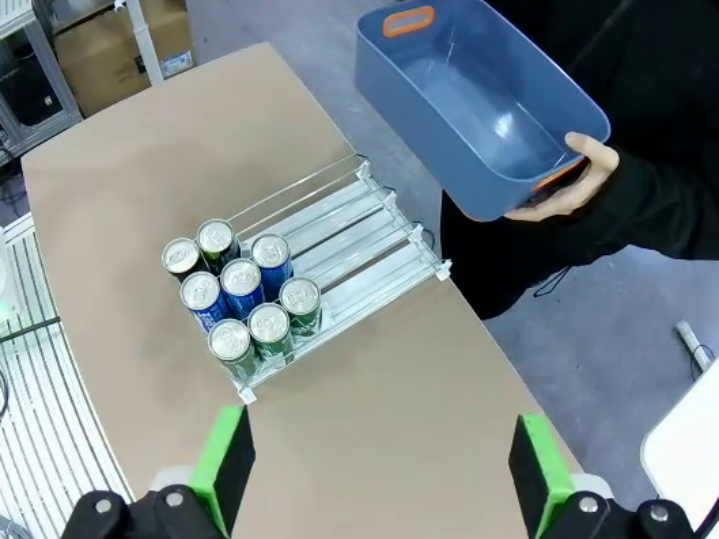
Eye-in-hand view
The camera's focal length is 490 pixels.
Can you measure point 424,254 to point 132,279 (centimeters)? Roughly is fine.
48
Can you measure point 64,371 to point 377,500 (centimeters)? Roughly is fine.
62
Can you measure point 422,412 to point 662,409 (centimeters)? Roughly is fine.
152
Does point 424,254 or point 377,500 sit farther from the camera?
point 424,254
Out of point 132,279 and point 435,33, which is closer in?
point 435,33
I wonder if point 662,409 is further away from the camera than point 64,371. Return a boolean.
True
